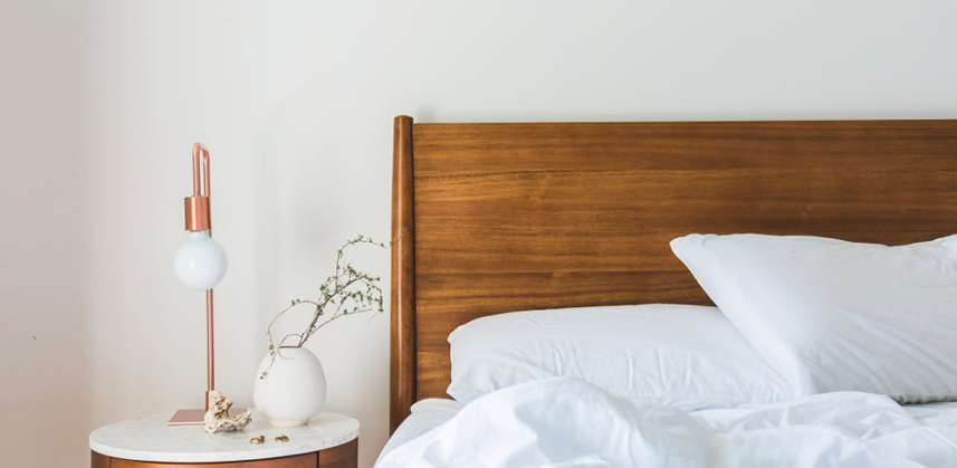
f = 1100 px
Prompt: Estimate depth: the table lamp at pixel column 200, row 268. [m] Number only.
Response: 1.89

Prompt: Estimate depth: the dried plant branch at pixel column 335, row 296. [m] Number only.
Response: 2.21

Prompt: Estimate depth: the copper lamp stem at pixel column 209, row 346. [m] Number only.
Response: 1.97

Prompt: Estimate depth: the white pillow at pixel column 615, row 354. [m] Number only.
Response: 1.79

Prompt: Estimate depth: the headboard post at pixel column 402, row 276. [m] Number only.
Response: 2.09

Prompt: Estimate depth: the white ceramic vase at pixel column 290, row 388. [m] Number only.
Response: 1.87

